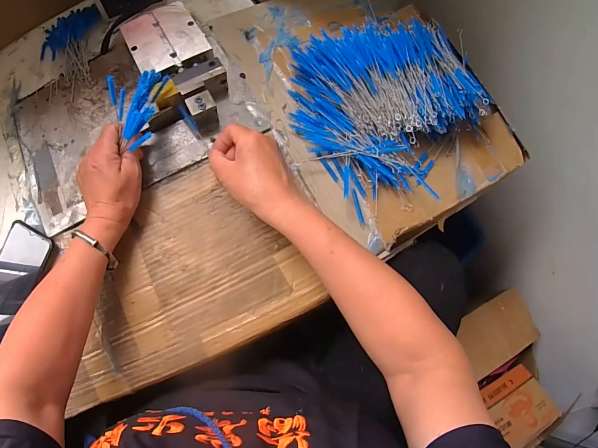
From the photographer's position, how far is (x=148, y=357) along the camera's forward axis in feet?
1.286

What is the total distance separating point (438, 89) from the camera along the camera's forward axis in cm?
43.4

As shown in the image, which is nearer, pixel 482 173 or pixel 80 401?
pixel 80 401

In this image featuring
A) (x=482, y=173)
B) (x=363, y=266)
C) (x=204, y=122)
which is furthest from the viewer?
(x=482, y=173)

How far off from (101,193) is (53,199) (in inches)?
4.07

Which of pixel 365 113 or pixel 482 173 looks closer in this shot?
pixel 365 113

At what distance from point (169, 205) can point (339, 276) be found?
0.706 ft

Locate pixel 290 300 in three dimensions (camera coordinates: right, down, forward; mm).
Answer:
(-9, 87, 428)

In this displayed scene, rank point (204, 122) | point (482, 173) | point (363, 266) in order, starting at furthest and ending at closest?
1. point (482, 173)
2. point (204, 122)
3. point (363, 266)

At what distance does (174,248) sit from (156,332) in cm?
10.1

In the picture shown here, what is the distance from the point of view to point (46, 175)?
411 millimetres

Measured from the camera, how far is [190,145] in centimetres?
44.5

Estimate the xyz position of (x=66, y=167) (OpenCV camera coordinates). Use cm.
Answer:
(-29.5, -7.5, 41.8)

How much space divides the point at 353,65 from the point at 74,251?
1.286ft

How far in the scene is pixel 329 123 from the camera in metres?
0.463

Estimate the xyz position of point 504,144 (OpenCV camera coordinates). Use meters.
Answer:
(0.315, -0.116, 0.504)

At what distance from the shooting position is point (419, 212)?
0.469 meters

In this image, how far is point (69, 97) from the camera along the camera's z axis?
437 millimetres

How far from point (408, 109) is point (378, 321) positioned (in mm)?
252

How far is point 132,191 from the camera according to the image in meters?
0.382

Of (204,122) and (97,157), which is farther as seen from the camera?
(204,122)

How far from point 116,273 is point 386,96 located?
391 mm

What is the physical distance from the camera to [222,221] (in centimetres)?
43.5
